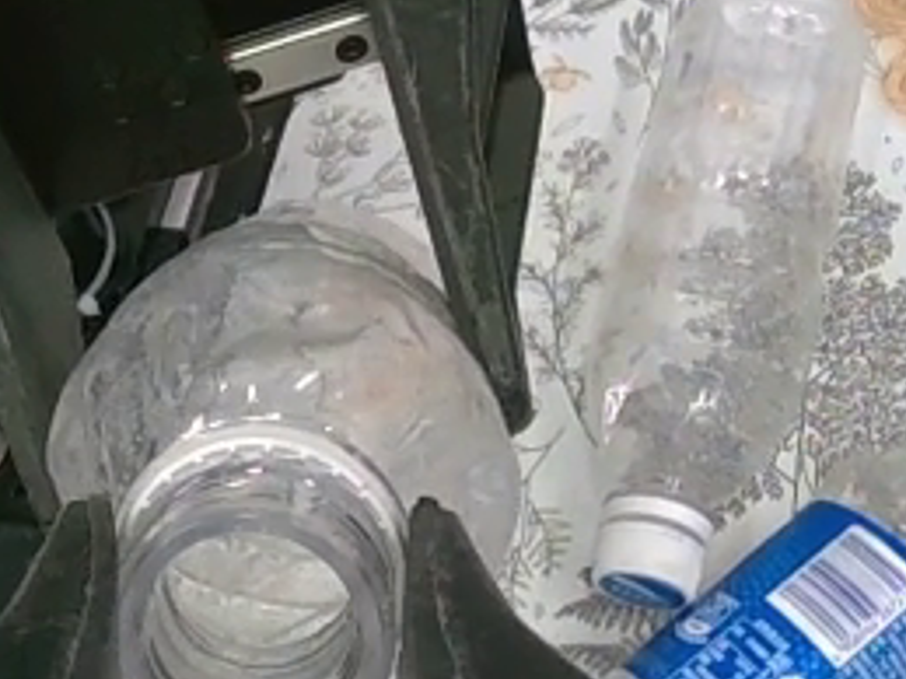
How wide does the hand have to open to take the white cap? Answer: 3.0 cm
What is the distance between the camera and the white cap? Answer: 38.2 cm
